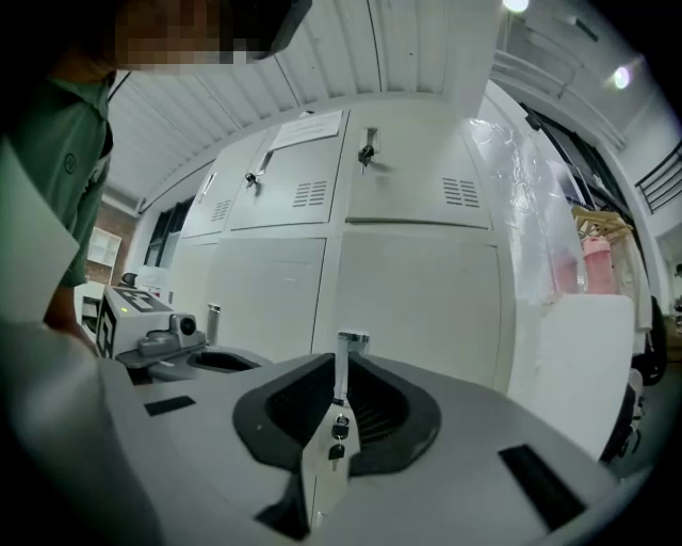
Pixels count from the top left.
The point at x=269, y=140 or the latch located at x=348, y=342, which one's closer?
The latch located at x=348, y=342.

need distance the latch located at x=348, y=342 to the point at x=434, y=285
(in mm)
About 151mm.

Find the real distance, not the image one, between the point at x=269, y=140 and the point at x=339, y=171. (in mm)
About 339mm.

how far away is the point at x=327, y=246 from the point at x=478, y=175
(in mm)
About 332mm.

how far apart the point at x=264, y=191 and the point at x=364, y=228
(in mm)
About 269mm.

